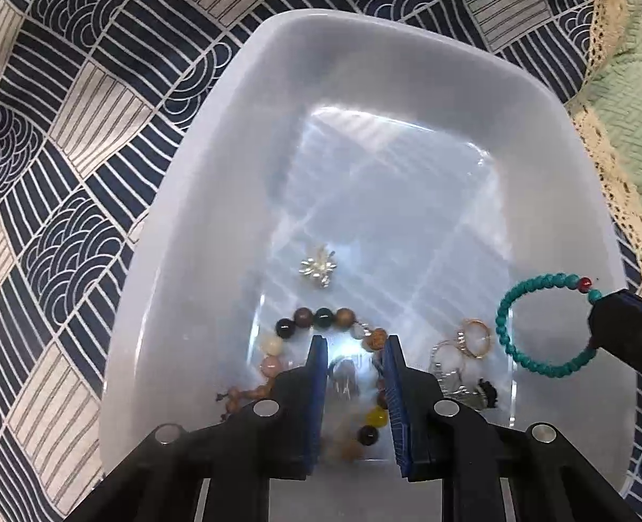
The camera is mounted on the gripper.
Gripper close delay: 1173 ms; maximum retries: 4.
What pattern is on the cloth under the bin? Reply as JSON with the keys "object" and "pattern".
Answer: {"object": "cloth", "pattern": "geometric patches with stripes and curved arcs"}
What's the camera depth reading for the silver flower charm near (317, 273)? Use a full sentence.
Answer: The depth of the silver flower charm near (317, 273) is 0.170 m.
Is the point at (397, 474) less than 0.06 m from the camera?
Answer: nope
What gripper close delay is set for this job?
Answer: 1173 ms
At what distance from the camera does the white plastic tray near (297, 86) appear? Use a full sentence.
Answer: The white plastic tray near (297, 86) lies at roughly 0.192 m from the camera.
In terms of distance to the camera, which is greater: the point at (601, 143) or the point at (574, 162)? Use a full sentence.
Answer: Given the point at (601, 143) and the point at (574, 162), the farther one from the lens is the point at (601, 143).
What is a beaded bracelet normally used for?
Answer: It is worn around the wrist as decoration.
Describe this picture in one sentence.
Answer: A black two-fingered gripper reaches over a whitish plastic bin holding beaded bracelets and other small jewelry, set on a dark and cream patterned cloth.
